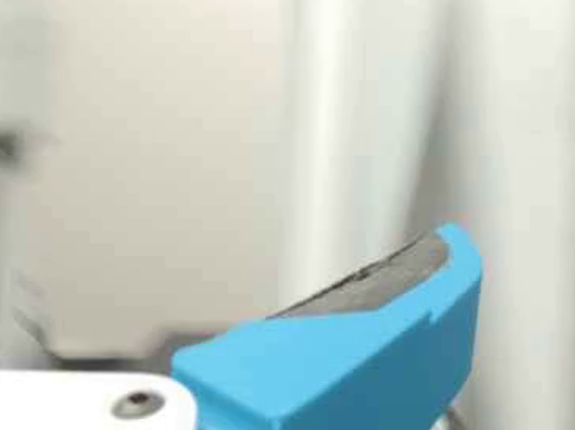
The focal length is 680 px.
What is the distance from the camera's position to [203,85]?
45.97 inches

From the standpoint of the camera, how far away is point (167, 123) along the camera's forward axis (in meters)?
1.190

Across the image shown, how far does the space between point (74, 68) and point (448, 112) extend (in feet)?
3.215

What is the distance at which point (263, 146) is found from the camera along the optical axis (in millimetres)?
1150

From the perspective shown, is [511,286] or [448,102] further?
[448,102]

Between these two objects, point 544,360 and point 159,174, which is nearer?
point 544,360

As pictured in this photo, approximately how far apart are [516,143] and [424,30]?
0.341 feet

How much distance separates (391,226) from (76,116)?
921mm

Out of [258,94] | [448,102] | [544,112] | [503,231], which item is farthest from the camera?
[258,94]

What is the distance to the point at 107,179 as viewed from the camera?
1.222 meters

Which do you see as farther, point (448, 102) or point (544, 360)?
point (448, 102)

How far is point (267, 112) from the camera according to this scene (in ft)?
3.737

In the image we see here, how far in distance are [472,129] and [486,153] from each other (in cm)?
1.7

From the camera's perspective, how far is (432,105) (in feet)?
1.213

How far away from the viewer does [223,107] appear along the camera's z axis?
3.816 feet

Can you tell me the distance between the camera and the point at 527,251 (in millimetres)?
300

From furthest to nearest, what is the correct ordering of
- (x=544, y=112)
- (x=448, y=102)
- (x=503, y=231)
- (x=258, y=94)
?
(x=258, y=94), (x=448, y=102), (x=503, y=231), (x=544, y=112)

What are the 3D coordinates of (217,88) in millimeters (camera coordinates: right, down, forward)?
(-118, -215, 1162)

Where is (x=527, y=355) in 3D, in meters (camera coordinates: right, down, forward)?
(0.107, 0.063, 0.304)

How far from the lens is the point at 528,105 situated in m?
0.293

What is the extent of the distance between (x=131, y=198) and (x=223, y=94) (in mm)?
243

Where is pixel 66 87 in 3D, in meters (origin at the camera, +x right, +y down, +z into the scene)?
(-0.375, -0.222, 1.211)
